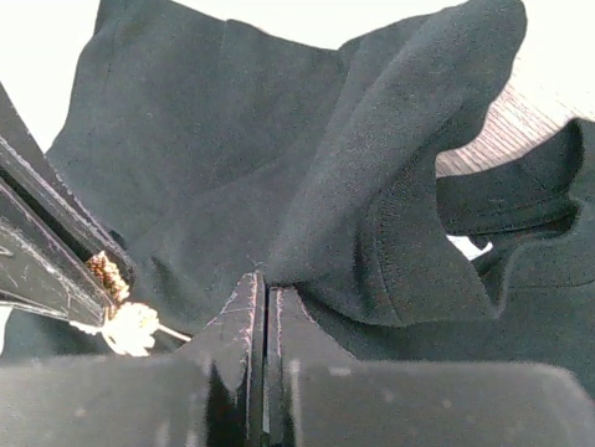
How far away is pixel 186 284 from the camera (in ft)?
0.786

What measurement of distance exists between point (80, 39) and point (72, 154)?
80 mm

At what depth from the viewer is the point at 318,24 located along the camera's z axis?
25.7 centimetres

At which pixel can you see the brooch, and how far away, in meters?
[131,325], 0.157 meters

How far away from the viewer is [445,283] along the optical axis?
0.180 m

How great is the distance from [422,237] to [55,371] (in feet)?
0.520

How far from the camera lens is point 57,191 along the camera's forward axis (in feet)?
0.493

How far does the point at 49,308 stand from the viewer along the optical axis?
0.498 feet

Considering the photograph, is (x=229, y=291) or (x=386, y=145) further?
(x=229, y=291)

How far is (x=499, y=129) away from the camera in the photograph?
218 millimetres

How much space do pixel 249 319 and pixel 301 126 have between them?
16.6cm

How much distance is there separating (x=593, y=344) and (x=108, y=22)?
12.54 inches

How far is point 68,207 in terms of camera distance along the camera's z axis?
0.498 ft

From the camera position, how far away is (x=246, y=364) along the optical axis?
8.2cm

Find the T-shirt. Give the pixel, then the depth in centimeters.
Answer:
[376, 219], 17.5 centimeters

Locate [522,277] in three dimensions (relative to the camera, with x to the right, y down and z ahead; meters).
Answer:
(0.094, 0.023, 0.206)

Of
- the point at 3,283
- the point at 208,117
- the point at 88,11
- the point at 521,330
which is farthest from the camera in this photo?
the point at 88,11

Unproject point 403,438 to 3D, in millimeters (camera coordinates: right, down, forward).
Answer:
(7, 14, 32)

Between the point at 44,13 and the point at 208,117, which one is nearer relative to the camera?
the point at 208,117
